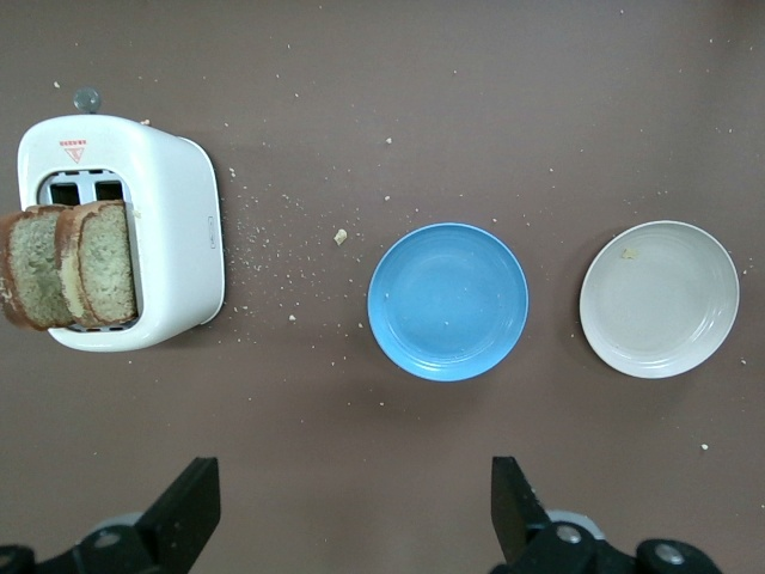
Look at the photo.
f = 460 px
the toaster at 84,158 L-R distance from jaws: Left: 10.3 inches.
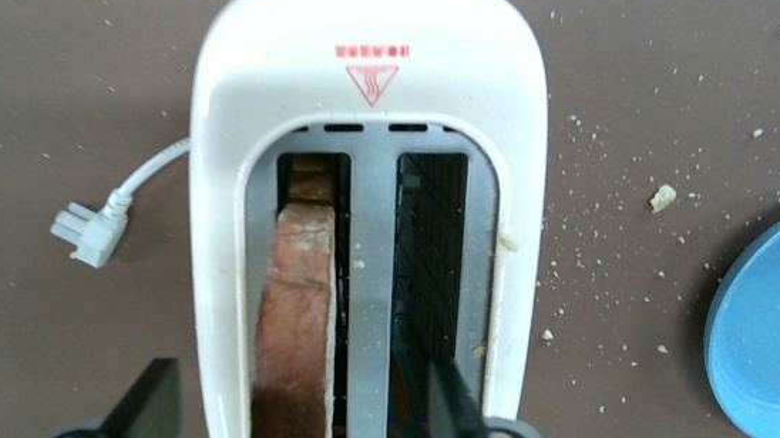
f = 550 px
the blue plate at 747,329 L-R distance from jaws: Right: 11.8 inches.
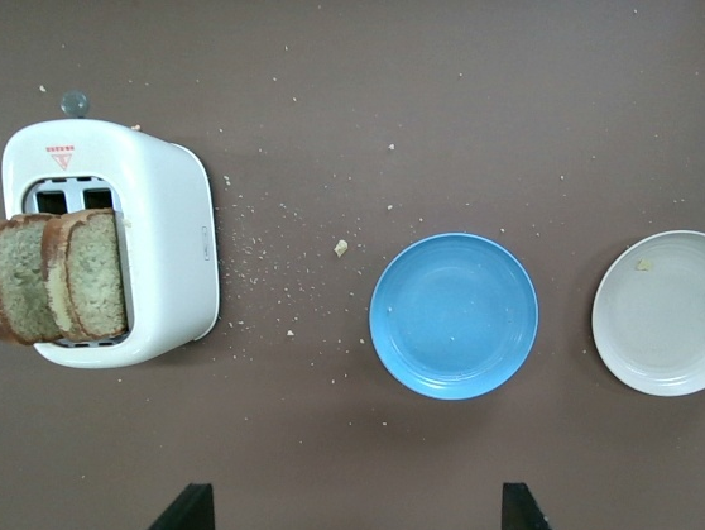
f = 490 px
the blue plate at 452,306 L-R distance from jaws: Right: 3.3 inches.
